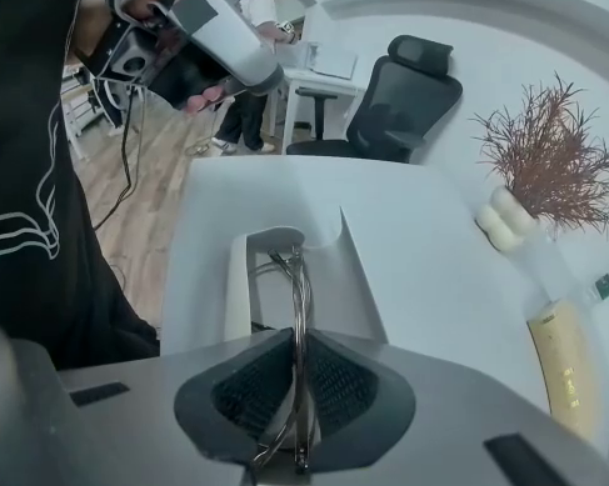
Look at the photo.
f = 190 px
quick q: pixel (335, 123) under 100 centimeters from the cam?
no
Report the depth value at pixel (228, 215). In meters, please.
Approximately 0.184 meters.
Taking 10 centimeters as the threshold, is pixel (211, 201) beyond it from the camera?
yes
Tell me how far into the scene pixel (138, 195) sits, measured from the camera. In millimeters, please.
1104 millimeters, roughly.
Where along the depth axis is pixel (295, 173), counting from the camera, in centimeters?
It's 24.8 centimeters away.
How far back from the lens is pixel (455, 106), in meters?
Roughly 0.629 meters from the viewpoint.
